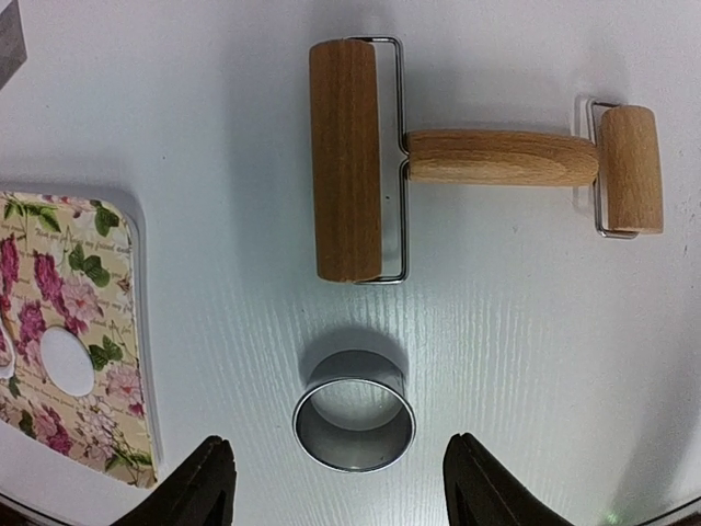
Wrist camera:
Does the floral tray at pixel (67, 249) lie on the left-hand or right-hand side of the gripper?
Hmm, left.

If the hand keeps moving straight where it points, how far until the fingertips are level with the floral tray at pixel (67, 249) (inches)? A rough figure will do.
I'd say 5 inches.

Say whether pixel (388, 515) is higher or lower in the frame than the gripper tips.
In the frame, pixel (388, 515) appears lower than the gripper tips.

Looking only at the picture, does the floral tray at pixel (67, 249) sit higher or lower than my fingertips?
In the picture, the floral tray at pixel (67, 249) appears higher than the fingertips.

